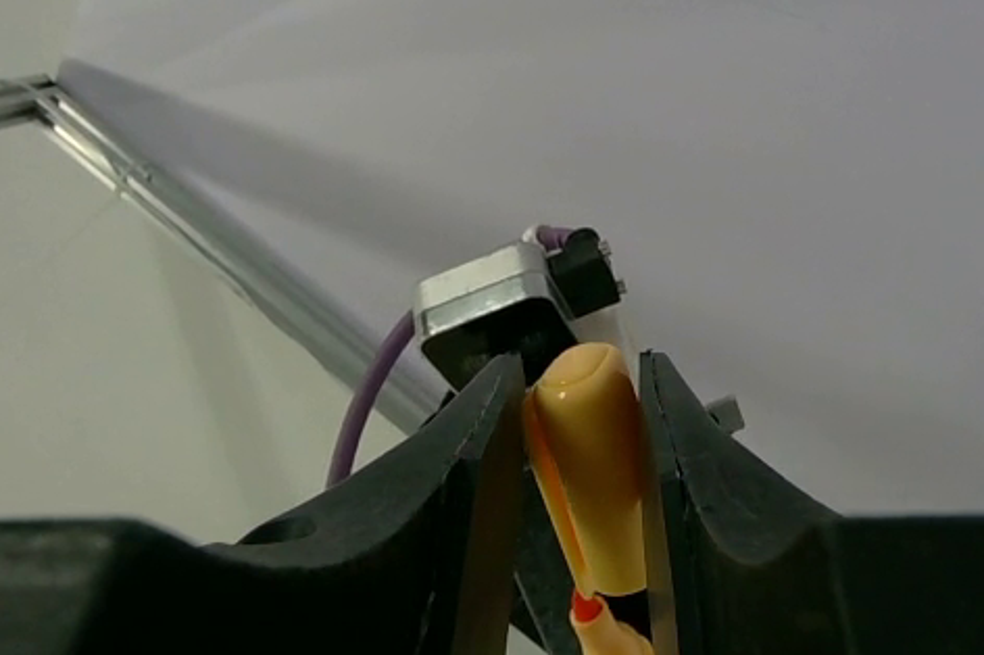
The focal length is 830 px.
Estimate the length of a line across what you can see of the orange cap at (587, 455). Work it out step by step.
True size ≈ 4.2 cm
Edge pixels: (572, 348), (607, 594)
Apparent size = √((607 - 572)² + (594 - 348)²) = 248 px
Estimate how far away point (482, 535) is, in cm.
9.4
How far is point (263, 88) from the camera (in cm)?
67.3
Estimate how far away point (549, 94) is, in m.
0.601
